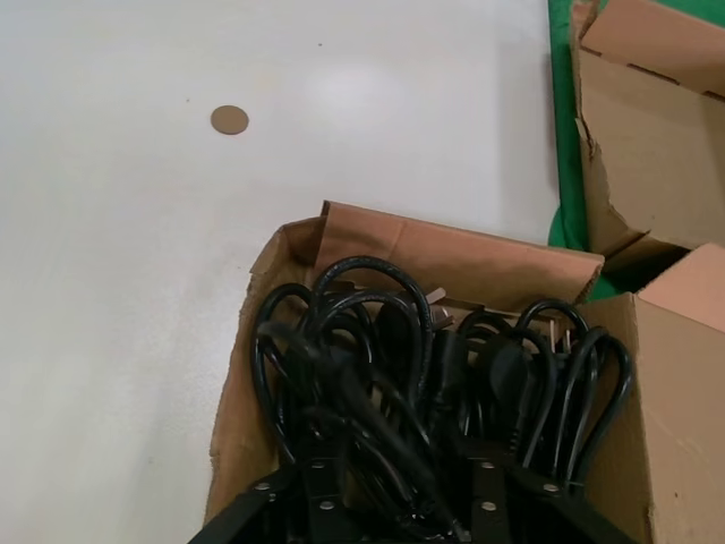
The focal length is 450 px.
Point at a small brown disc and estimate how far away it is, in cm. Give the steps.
Position in the image: (228, 119)
Endpoints: (210, 120), (248, 120)
Apparent span = 248 − 210 = 38 px
Real span ≈ 2.7 cm
Depth = focal length × real span ÷ apparent span = 450 × 2.7 ÷ 38 = 32.0 cm
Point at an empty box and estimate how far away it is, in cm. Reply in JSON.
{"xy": [650, 137], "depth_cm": 39.8}
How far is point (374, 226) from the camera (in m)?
0.24
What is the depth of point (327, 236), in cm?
24.6
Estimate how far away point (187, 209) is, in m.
0.29
